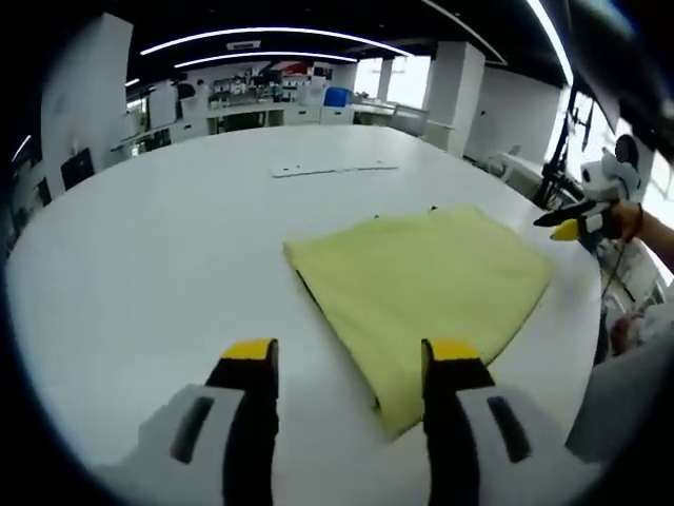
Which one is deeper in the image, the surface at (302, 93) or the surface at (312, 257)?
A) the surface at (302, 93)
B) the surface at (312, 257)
A) the surface at (302, 93)

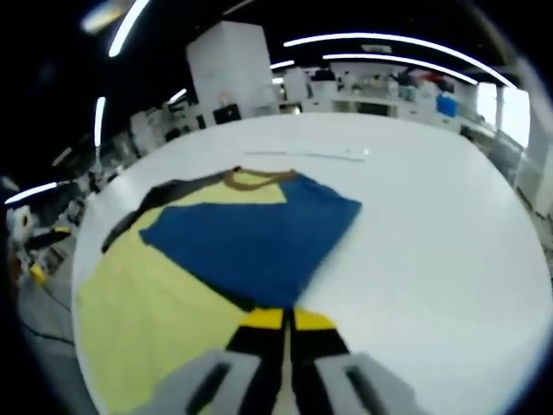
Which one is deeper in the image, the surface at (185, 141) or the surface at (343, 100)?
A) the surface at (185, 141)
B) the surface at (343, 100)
B) the surface at (343, 100)

